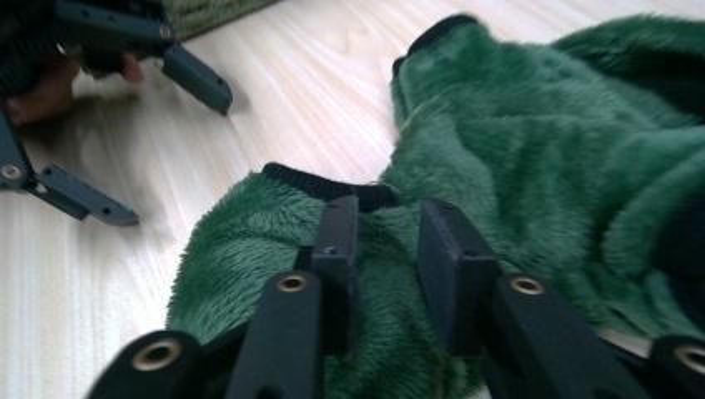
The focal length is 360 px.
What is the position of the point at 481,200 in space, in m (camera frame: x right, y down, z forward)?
(0.044, 0.000, 0.123)

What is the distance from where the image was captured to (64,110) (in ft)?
0.761

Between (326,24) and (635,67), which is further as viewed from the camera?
(326,24)

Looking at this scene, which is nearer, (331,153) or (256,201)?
(256,201)

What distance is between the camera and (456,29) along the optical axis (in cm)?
16.1

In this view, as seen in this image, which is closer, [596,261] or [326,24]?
[596,261]

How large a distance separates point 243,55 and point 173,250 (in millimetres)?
145

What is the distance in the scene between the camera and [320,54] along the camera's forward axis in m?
0.236

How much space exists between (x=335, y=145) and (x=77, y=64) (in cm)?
17.4

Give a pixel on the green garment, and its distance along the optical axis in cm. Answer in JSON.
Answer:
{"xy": [539, 150], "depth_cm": 12.3}

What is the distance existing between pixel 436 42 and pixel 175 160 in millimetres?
152

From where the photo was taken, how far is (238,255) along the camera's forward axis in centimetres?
9.2

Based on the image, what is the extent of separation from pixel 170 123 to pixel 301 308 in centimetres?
20.2

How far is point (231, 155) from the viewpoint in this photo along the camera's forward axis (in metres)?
0.199

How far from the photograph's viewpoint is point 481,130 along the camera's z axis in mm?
137

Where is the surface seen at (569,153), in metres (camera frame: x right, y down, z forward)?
(0.071, -0.015, 0.117)

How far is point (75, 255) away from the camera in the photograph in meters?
0.179

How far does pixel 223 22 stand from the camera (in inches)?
10.64
